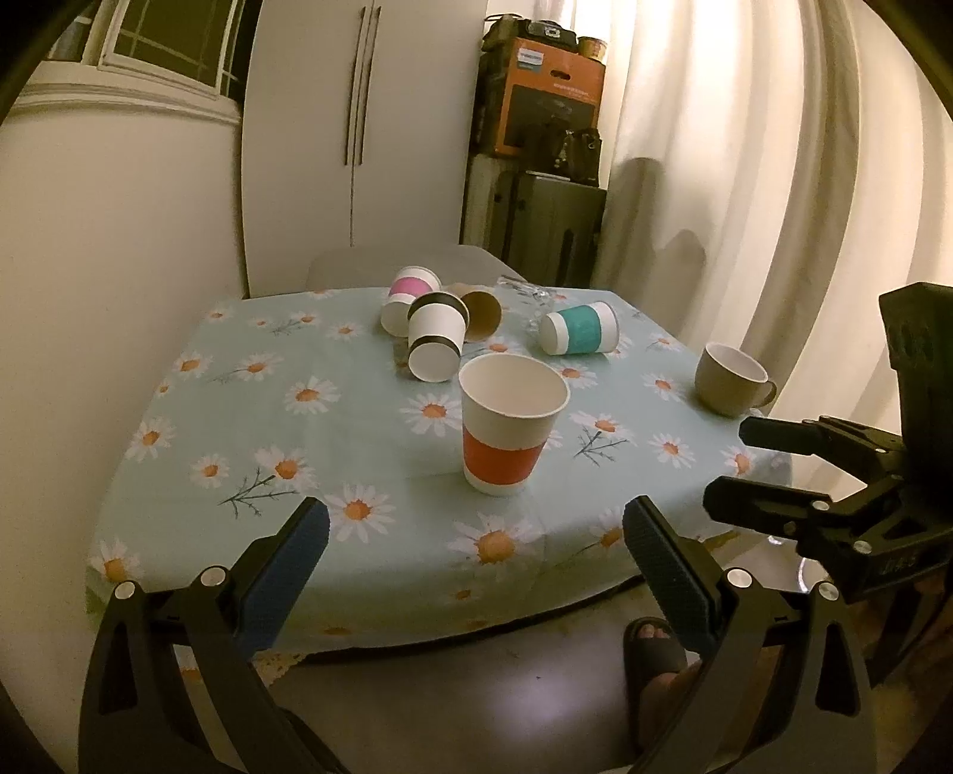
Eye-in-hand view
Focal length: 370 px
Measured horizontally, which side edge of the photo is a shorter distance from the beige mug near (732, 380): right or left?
Right.
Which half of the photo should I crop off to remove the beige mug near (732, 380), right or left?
Right.
